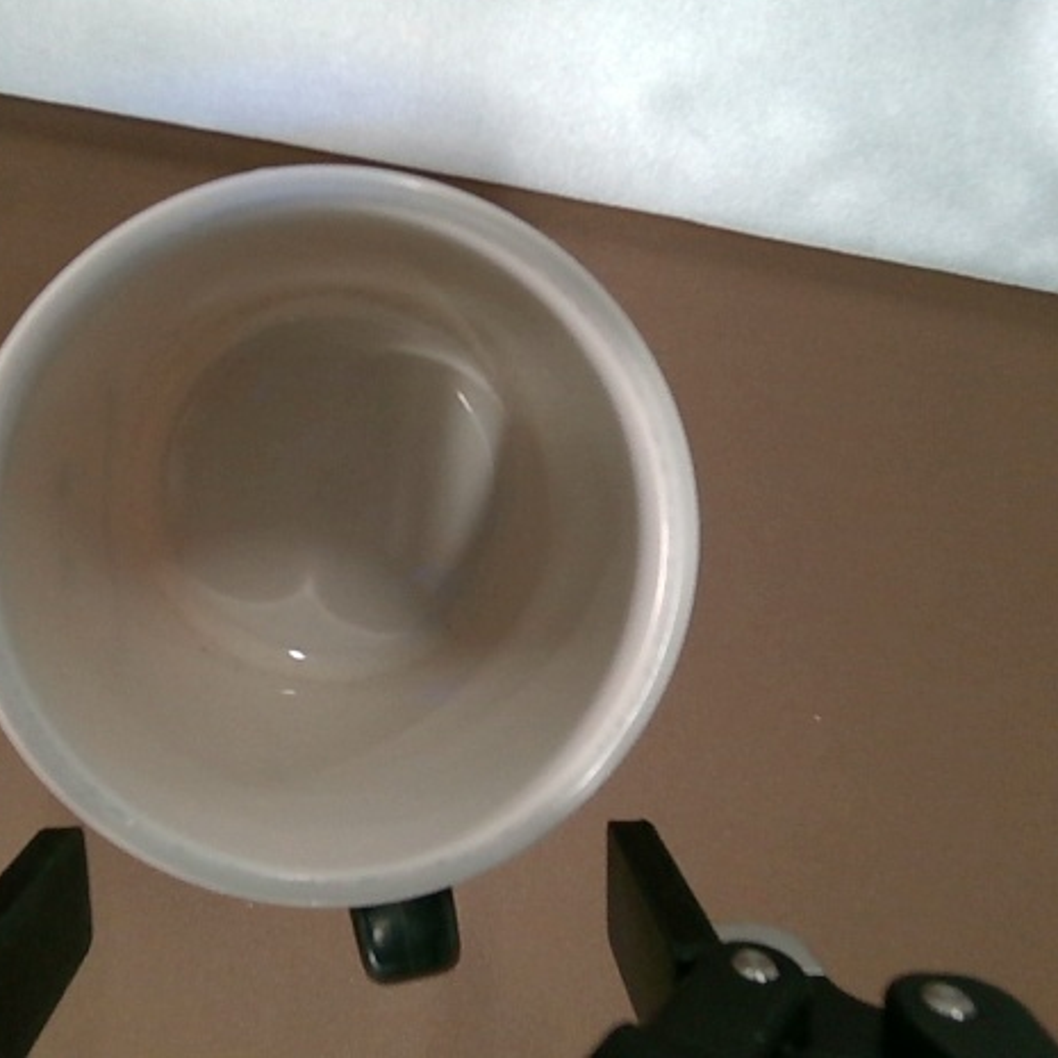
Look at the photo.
Query: Does the cup appear somewhere other than left of the photo's centre?
Result: no
Query: For a person standing where the camera is and facing the same way, which hand, right or left, is nearer to the cup?
Result: left
